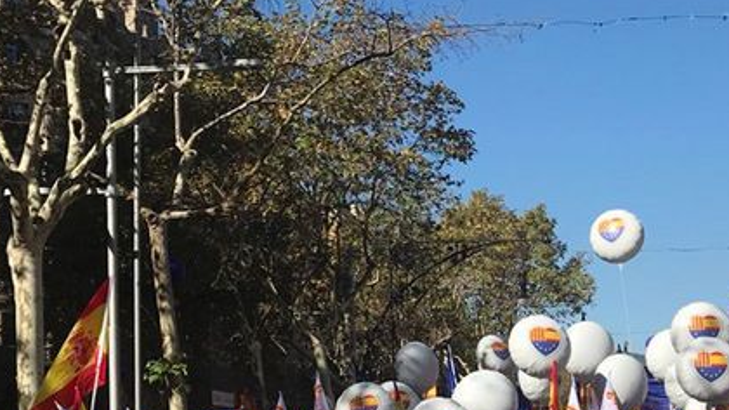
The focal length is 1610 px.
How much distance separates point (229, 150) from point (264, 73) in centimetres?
1174

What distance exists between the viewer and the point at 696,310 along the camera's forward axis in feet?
79.5

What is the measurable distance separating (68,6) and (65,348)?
634cm

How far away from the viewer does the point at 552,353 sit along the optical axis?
27.1m

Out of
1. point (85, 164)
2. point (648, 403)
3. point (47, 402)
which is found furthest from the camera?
point (648, 403)

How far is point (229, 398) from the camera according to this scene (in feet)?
156

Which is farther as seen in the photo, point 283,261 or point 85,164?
point 283,261

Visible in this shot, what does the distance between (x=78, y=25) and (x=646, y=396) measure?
11717 mm

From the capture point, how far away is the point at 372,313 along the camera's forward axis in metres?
54.5

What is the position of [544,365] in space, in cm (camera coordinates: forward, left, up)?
(2724, -306, -274)

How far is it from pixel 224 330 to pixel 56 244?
486cm

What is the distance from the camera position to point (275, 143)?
25445 millimetres

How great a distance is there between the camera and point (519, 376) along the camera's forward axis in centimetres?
3079

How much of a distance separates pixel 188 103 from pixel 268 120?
1.97 meters

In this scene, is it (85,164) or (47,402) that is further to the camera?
(85,164)

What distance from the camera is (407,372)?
29.9 metres

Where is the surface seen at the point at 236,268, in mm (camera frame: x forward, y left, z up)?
(39037, 3018, -1528)

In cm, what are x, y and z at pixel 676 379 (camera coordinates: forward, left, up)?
(2455, -483, -271)

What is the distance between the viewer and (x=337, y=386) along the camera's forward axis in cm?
4446

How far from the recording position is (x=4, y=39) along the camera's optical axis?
2518cm

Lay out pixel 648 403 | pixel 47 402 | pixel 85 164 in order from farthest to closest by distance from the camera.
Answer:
pixel 648 403
pixel 85 164
pixel 47 402

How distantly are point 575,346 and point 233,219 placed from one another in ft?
39.5
